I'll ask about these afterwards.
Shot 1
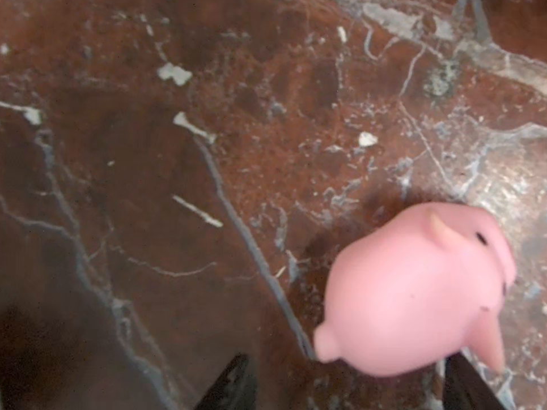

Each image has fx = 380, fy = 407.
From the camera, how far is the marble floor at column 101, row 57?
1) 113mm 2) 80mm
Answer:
1) 113mm
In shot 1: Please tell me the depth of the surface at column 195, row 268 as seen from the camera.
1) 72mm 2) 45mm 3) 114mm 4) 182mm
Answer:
3) 114mm
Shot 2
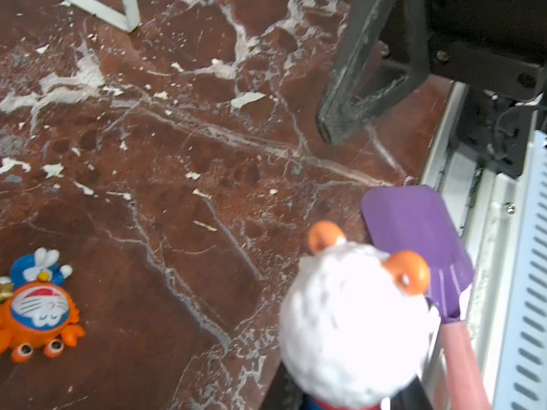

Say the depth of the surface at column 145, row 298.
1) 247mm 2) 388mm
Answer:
1) 247mm
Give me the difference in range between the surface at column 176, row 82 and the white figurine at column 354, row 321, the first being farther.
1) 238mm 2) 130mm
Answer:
1) 238mm
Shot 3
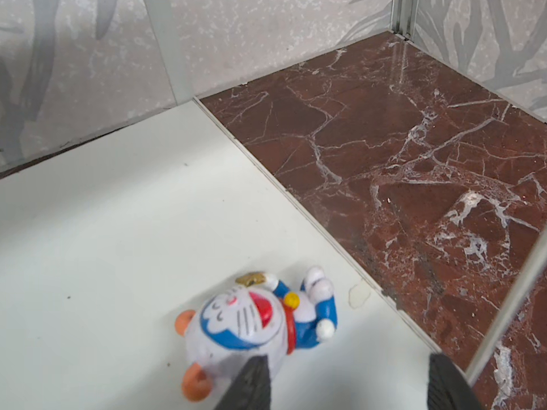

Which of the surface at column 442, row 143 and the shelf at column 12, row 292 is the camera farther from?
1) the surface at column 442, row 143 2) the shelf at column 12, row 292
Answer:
1) the surface at column 442, row 143
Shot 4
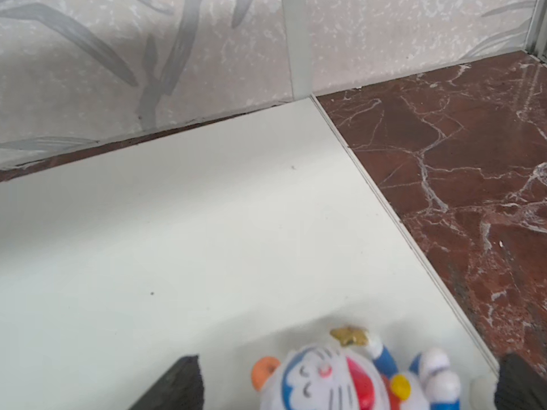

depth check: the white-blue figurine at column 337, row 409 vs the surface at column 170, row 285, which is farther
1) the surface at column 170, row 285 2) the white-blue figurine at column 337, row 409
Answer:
1) the surface at column 170, row 285
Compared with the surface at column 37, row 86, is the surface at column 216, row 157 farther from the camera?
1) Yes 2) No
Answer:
2) No
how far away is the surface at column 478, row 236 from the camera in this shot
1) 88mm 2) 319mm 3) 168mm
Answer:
2) 319mm
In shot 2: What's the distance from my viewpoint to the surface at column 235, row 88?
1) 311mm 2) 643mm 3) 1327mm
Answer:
1) 311mm
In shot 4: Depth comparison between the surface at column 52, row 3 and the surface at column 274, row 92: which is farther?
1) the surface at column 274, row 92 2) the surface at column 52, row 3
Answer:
1) the surface at column 274, row 92
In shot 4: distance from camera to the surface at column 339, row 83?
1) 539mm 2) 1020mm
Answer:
1) 539mm
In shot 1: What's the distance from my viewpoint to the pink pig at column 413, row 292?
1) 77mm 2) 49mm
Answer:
1) 77mm
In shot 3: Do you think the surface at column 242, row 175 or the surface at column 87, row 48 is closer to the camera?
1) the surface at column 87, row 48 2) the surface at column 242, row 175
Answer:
2) the surface at column 242, row 175
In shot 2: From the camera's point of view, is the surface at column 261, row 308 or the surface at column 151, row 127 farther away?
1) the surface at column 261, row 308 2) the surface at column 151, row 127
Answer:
2) the surface at column 151, row 127
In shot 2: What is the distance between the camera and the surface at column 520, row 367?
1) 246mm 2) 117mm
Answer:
1) 246mm
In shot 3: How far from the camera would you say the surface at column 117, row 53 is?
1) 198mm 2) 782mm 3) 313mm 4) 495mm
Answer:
4) 495mm
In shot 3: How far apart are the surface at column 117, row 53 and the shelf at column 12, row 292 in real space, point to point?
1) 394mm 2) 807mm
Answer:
1) 394mm
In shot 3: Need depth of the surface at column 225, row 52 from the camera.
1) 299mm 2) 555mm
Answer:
2) 555mm
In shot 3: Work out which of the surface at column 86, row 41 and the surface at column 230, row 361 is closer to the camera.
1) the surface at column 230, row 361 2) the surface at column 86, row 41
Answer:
1) the surface at column 230, row 361
